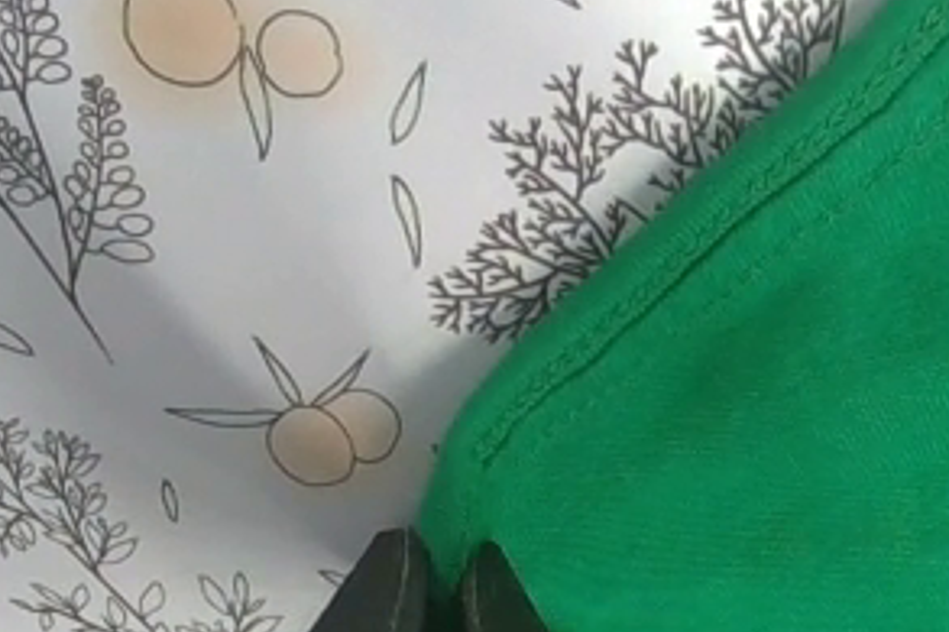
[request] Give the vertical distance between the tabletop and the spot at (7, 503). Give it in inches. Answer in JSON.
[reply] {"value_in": 0.0}
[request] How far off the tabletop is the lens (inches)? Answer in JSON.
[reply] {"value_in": 4.7}
